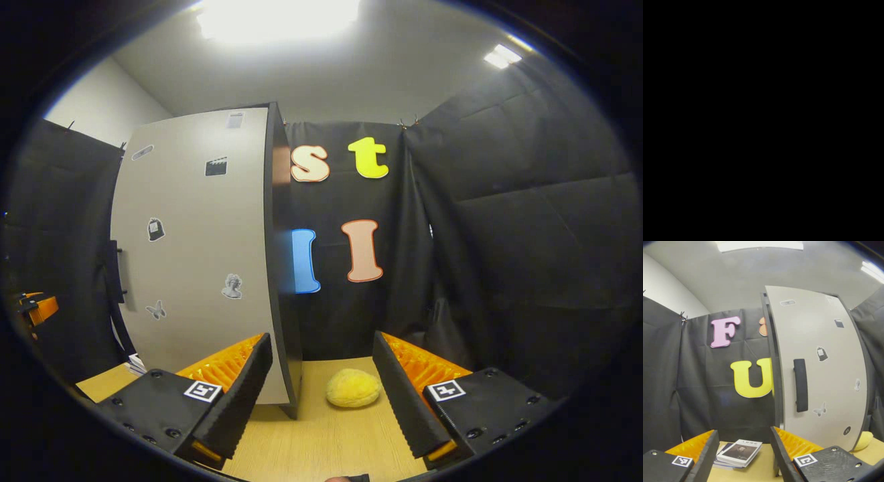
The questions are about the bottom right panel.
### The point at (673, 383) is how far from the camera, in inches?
11.7 inches

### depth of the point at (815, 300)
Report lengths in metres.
0.225 metres

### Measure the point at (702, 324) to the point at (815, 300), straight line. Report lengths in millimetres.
373 millimetres

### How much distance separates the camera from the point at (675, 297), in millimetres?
493 millimetres

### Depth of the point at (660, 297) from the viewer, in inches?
14.9 inches

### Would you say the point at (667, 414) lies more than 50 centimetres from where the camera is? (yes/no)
no

